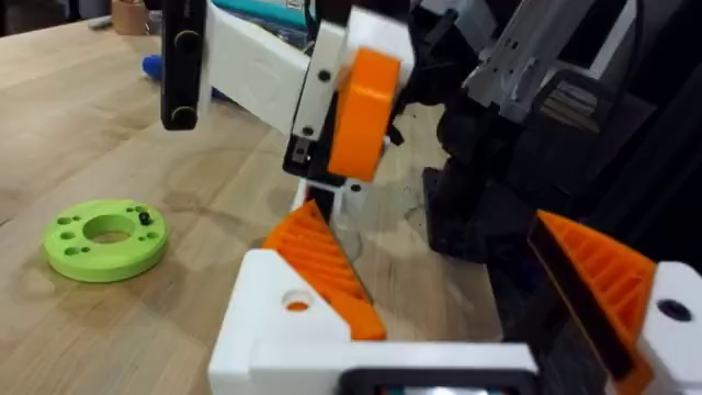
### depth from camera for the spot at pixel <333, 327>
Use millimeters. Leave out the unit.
97

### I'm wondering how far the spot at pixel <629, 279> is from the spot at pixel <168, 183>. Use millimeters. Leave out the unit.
413

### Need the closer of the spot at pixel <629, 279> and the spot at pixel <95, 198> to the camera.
spot at pixel <629, 279>

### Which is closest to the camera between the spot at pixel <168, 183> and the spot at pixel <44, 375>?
spot at pixel <44, 375>

